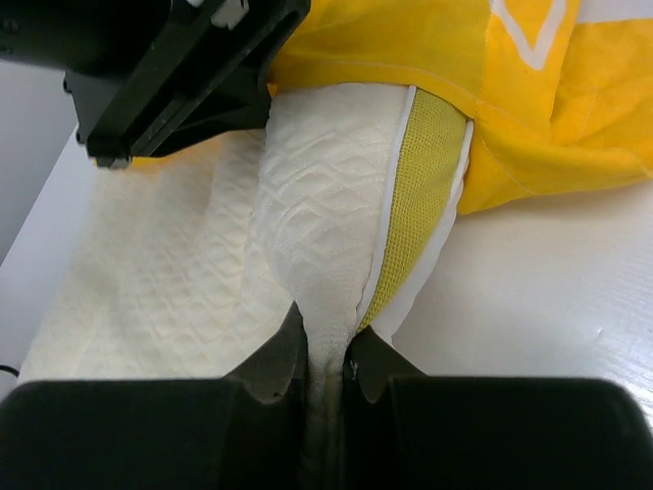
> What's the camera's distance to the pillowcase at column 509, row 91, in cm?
Approx. 17.3 cm.
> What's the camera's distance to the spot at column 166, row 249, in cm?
Approx. 25.4 cm.
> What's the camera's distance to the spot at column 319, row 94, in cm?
Approx. 17.1 cm.
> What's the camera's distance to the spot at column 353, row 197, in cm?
Approx. 13.7 cm.
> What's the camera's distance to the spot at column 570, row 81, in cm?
Approx. 20.2 cm.
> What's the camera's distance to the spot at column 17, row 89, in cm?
Approx. 57.2 cm.
